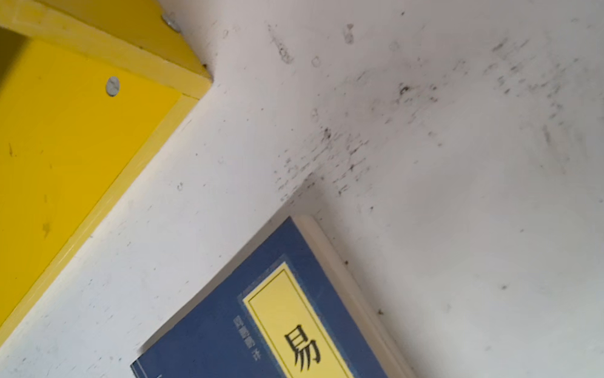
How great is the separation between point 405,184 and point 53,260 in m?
0.205

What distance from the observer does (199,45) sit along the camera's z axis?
0.212 m

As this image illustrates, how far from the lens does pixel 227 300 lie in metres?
0.186

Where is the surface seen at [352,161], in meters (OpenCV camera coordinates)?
(0.022, -0.010, 0.177)

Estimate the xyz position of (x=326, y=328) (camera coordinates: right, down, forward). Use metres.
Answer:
(0.010, 0.053, 0.159)

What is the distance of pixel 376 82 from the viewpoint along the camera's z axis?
17.4cm

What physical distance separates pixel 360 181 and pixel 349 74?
0.043m

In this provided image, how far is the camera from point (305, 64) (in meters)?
0.188

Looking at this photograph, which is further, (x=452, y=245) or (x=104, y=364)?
(x=104, y=364)

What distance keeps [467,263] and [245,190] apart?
10.5cm

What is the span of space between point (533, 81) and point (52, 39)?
0.545 ft

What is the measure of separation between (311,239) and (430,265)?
0.049m

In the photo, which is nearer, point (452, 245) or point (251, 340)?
point (452, 245)

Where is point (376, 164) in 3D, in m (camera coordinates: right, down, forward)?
(0.032, -0.009, 0.172)

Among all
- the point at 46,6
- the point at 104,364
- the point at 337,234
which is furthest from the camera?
the point at 104,364

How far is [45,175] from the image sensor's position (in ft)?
0.795

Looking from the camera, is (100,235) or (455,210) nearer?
(455,210)

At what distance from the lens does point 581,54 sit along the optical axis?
0.473 feet

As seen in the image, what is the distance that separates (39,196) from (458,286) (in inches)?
9.20

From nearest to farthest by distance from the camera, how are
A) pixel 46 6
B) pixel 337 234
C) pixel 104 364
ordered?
pixel 46 6 → pixel 337 234 → pixel 104 364

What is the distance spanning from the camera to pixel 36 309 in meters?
0.263

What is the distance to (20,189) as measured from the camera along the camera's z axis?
25.2 centimetres

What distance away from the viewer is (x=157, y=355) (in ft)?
0.679
